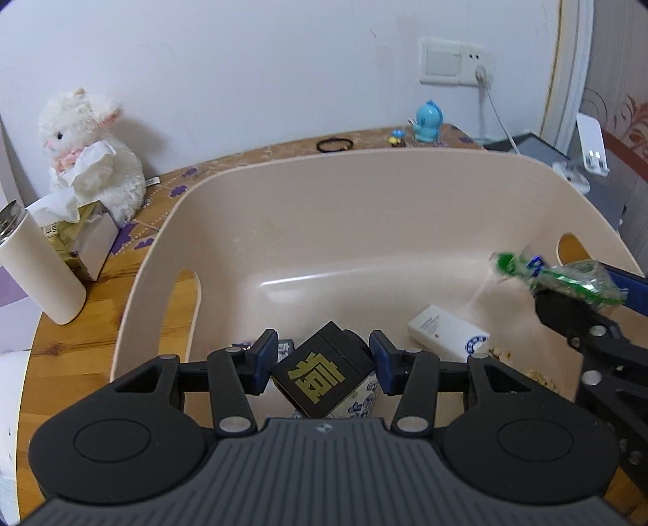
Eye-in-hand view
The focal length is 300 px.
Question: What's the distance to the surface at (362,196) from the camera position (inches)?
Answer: 9.1 inches

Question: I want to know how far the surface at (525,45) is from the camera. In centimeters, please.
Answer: 41.0 centimeters

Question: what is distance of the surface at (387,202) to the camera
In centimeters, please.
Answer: 23.5 centimeters

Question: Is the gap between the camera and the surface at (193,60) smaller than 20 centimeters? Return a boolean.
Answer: false

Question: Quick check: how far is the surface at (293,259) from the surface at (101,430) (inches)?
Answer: 8.9 inches

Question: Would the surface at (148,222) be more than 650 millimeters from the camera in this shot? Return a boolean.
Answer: false

